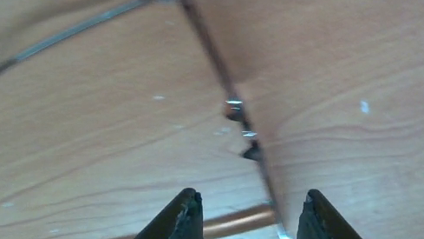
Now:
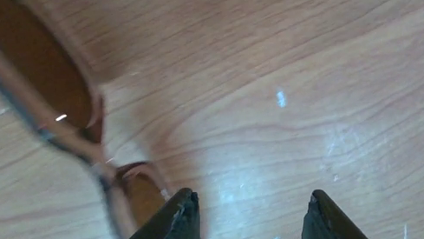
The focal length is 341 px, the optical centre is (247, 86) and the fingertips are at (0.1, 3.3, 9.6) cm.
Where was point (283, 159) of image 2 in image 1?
[361, 155]
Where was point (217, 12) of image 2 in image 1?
[326, 39]
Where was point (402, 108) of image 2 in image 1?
out of view
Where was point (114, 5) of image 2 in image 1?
[256, 28]
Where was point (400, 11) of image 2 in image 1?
out of view
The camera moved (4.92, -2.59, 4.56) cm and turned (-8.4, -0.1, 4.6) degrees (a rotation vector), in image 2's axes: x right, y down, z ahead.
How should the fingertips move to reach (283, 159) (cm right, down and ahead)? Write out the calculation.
In image 1: (361, 155)
Lens distortion: small
Corrected for the turn = (361, 155) rotated by (8.4, 0.1, -4.6) degrees = (363, 95)
Disparity in x = 363 - 283 = 80 px
Pixels from centre = 363 - 247 = 116 px
Depth = (focal length * move right - pixels from centre * move ahead) / disparity = (341 * 4.92 - 116 * 4.56) / 80 = (1677.72 - 528.96) / 80 = 1148.76 / 80 = 14.4 cm
Right of the camera = (x - centre x) * depth / focal length = (283 - 247) * 14.4 / 341 = 1.5 cm
Down from the camera = (y - centre y) * depth / focal length = (159 - 86) * 14.4 / 341 = 3.1 cm
Offset = (right, down, depth) - fingertips = (1.5, 3.1, 14.4) - (0.1, 3.3, 9.6) = (1.4, -0.2, 4.8) cm
If I closed now, would that point be between the fingertips? no
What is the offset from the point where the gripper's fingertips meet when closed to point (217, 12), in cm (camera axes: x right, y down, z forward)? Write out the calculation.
In image 1: (326, 39)
Lens distortion: small
Corrected for the turn = (326, 39) rotated by (8.4, 0.1, -4.6) degrees = (323, -20)
Disparity in x = 323 - 217 = 106 px
Pixels from centre = 323 - 247 = 76 px
Depth = (focal length * move right - pixels from centre * move ahead) / disparity = (341 * 4.92 - 76 * 4.56) / 106 = (1677.72 - 346.56) / 106 = 1331.16 / 106 = 12.6 cm
Right of the camera = (x - centre x) * depth / focal length = (217 - 247) * 12.6 / 341 = -1.1 cm
Down from the camera = (y - centre y) * depth / focal length = (12 - 86) * 12.6 / 341 = -2.7 cm
Offset = (right, down, depth) - fingertips = (-1.1, -2.7, 12.6) - (0.1, 3.3, 9.6) = (-1.2, -6.0, 3.0) cm
If I closed now, would that point be between the fingertips? no
